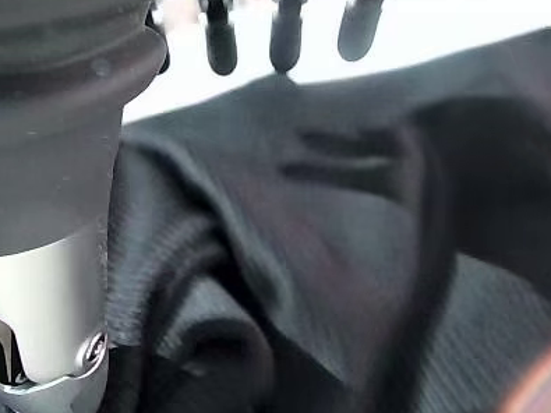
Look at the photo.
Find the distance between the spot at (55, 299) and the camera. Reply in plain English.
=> Looks like 64mm.
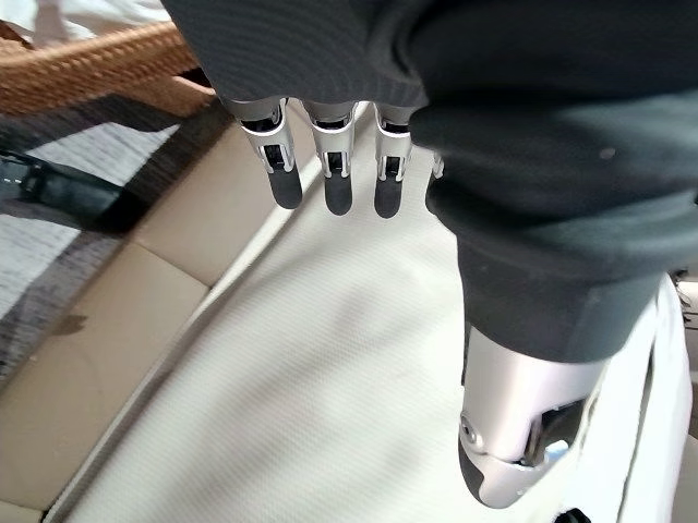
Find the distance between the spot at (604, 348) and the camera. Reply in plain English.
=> Looks like 66mm.
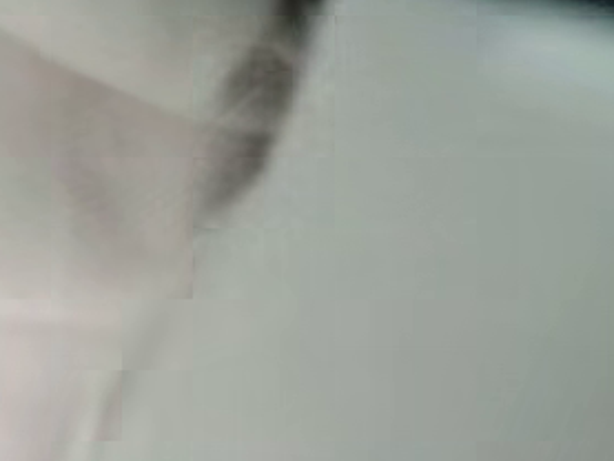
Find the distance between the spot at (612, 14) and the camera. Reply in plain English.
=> Looks like 88mm.
